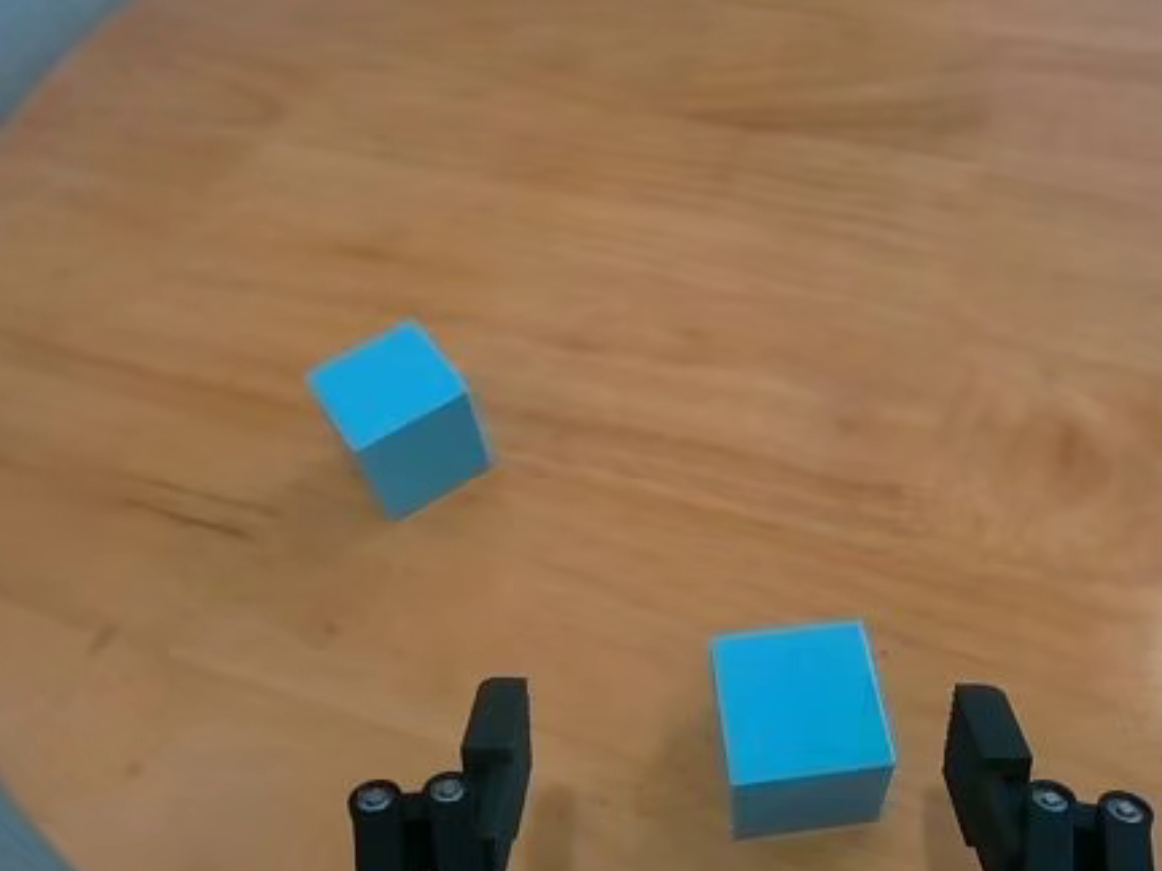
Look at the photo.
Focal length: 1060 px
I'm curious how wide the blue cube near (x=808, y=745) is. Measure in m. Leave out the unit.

0.029

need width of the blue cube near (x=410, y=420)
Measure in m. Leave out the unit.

0.030

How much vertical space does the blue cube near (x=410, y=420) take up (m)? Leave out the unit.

0.031

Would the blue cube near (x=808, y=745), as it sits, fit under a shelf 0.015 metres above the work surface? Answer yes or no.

no

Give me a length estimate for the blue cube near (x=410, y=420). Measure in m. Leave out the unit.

0.042

